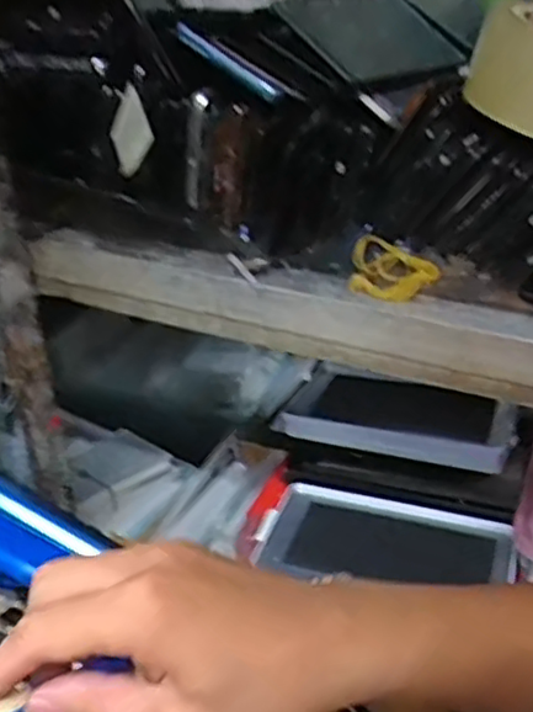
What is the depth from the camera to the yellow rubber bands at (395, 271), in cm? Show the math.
Edge pixels: (356, 242), (438, 280)
Physical size across the view ≈ 5.0 cm
Size in the image = sqrt((438 - 356)^2 + (280 - 242)^2) = 90 px
Focal length ≈ 770 px
Distance from the camera = focal length * physical size / size in the image = 770 * 5.0 / 90 = 42.8 cm
